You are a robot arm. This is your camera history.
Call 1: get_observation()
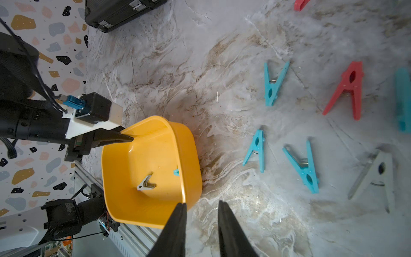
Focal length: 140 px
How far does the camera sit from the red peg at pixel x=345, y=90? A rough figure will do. 0.16 metres.
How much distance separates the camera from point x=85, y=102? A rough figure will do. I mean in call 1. 0.20 metres.
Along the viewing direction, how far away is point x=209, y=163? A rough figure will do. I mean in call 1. 0.26 metres.
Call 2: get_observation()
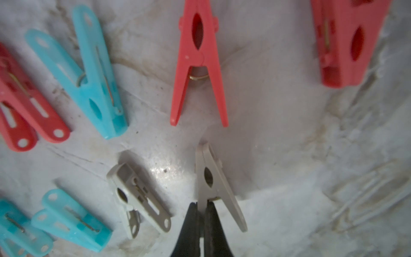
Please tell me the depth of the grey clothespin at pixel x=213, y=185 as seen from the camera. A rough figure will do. 0.08 metres.
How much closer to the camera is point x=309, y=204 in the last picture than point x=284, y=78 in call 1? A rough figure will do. 0.09 metres.
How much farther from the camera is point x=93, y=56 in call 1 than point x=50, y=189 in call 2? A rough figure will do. 0.43 metres.
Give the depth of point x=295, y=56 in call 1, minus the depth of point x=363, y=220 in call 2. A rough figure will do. 0.09 metres.
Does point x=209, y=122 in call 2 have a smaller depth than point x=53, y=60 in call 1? Yes.
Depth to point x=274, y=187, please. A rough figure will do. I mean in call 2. 0.10 metres.
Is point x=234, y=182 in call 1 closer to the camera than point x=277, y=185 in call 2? No.
